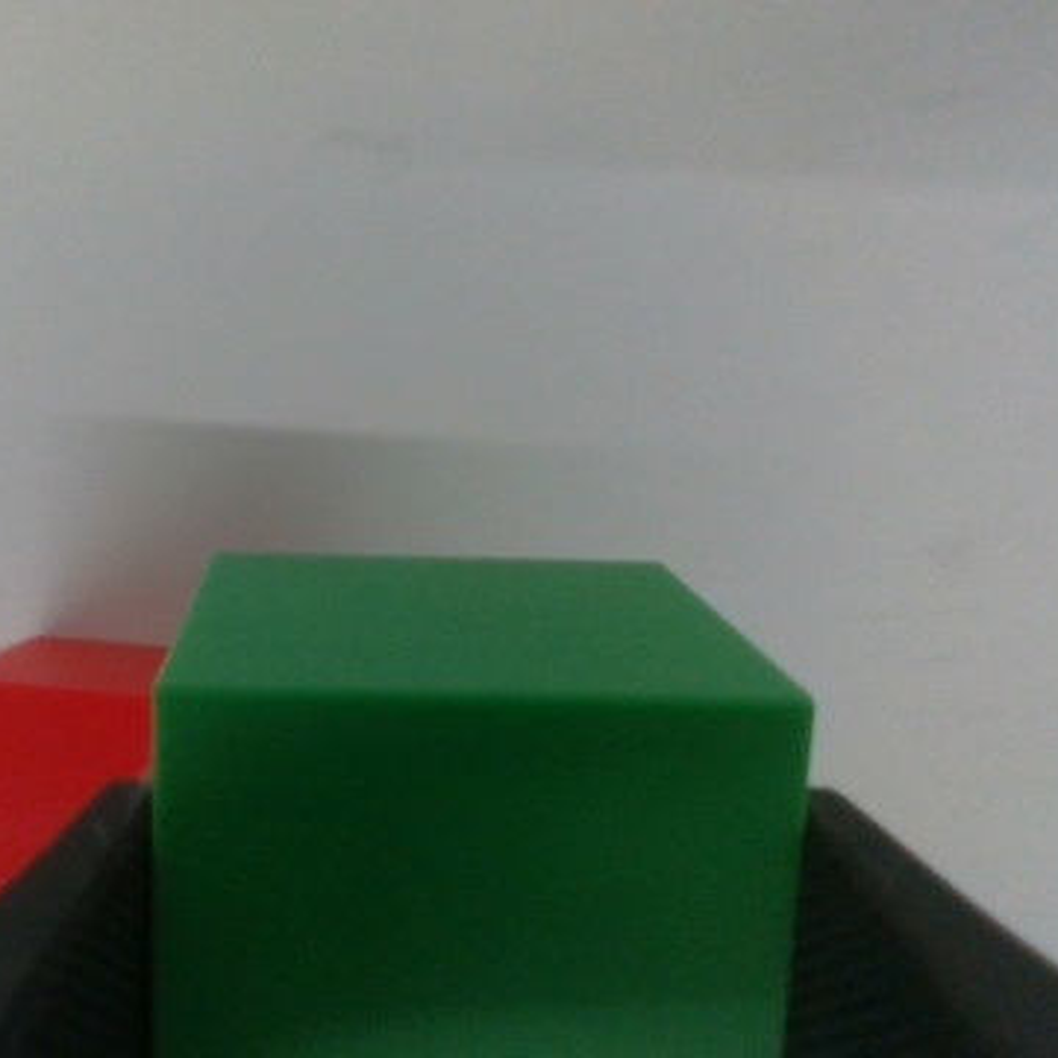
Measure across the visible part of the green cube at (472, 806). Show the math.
Actual size: about 5.4 cm
Edge pixels: (154, 806), (803, 806)
Size in pixels = 803 - 154 = 649 px
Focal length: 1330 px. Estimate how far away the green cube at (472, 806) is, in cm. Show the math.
Depth = focal length * actual size / size in pixels = 1330 * 5.4 / 649 = 11.1 cm
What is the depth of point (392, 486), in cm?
26.7
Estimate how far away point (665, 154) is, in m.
0.26
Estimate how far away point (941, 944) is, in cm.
8.8
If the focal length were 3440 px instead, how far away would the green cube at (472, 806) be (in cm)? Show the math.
Depth = focal length * actual size / size in pixels = 3440 * 5.4 / 649 = 28.6 cm
